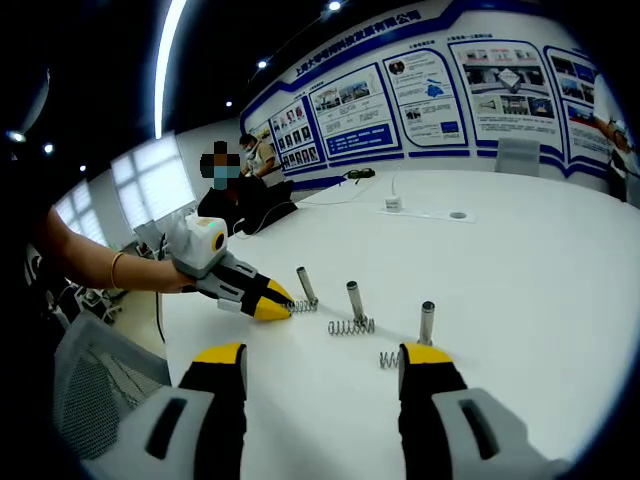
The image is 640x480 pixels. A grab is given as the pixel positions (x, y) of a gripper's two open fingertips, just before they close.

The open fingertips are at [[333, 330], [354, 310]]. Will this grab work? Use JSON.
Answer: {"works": false, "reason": "finger_hits_object"}

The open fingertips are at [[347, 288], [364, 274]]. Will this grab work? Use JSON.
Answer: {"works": false, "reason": "misses"}

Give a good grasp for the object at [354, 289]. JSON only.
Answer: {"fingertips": [[350, 317], [370, 298]]}

